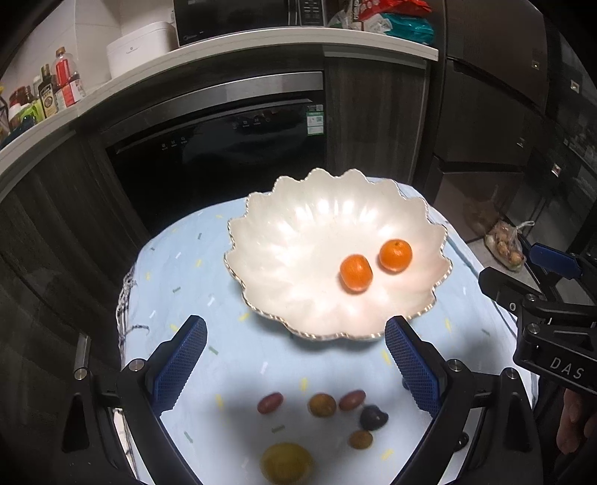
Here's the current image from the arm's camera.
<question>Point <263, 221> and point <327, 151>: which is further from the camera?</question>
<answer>point <327, 151></answer>
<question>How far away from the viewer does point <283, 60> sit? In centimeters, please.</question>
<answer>38.1 centimeters</answer>
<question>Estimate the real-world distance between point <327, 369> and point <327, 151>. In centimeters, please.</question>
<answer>55.1 centimeters</answer>
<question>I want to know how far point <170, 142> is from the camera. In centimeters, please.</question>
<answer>46.1 centimeters</answer>
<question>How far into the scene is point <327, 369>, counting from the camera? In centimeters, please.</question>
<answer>22.7 centimeters</answer>
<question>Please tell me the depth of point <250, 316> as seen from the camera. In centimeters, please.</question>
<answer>27.7 centimeters</answer>
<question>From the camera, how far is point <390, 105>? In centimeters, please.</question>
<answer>50.4 centimeters</answer>
